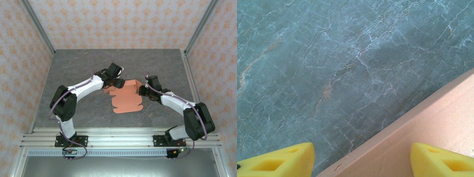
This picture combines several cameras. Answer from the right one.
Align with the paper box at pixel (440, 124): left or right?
Right.
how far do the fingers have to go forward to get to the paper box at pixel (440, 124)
About 9 mm.
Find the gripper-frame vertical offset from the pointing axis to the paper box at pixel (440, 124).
13 mm up.
